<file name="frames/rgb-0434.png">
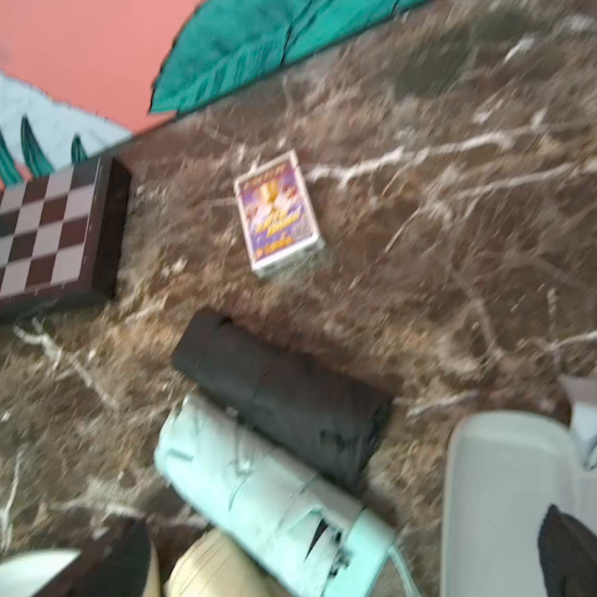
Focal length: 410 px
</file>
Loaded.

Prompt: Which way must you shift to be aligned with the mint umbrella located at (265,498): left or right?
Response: Left

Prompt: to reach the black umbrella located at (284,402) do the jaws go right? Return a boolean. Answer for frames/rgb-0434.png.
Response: False

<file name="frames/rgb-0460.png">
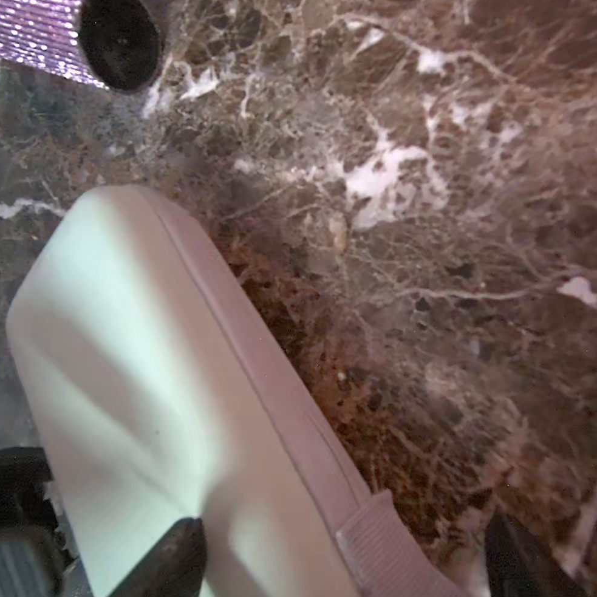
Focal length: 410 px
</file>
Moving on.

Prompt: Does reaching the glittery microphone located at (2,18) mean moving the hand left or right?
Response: Left

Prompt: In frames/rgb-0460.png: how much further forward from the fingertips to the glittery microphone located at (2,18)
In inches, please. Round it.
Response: Approx. 6 in

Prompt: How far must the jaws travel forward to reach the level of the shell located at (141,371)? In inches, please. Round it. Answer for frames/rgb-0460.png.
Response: Approx. 1 in

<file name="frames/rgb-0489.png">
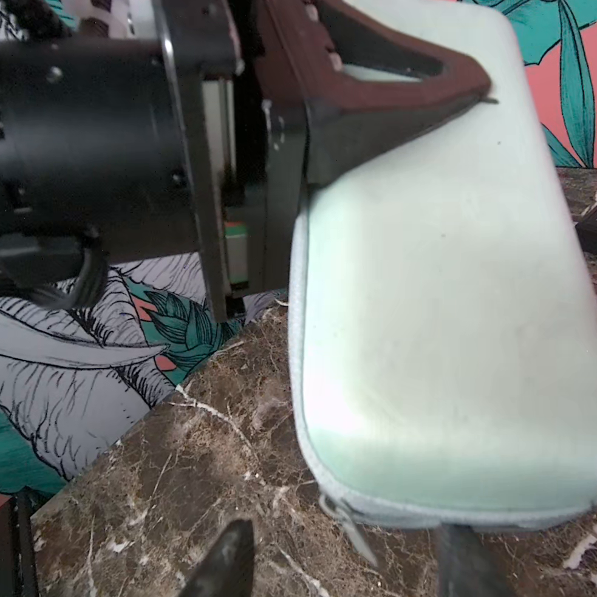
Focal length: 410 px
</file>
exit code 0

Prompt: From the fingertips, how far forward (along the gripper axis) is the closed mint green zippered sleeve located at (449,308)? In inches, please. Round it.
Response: Approx. 1 in

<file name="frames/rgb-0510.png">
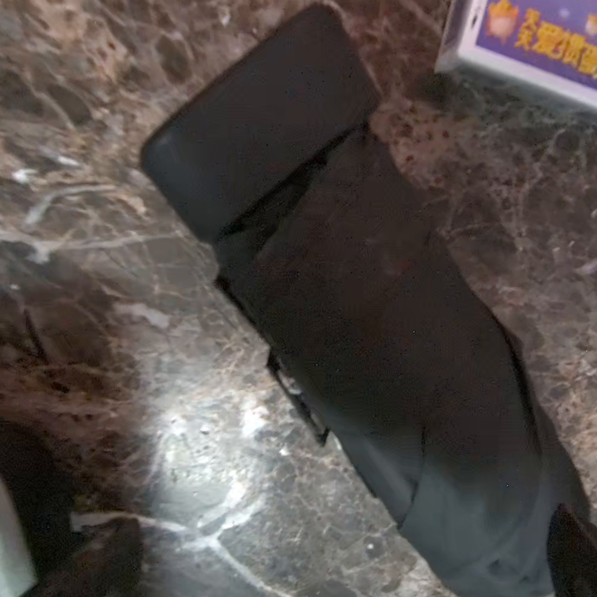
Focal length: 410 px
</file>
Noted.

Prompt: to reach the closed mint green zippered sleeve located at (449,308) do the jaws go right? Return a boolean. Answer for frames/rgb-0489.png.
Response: True

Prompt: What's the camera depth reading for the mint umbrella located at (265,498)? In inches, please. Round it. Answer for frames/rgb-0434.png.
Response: Approx. 10 in

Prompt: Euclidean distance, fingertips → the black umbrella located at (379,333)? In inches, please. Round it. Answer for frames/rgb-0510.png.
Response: Approx. 2 in

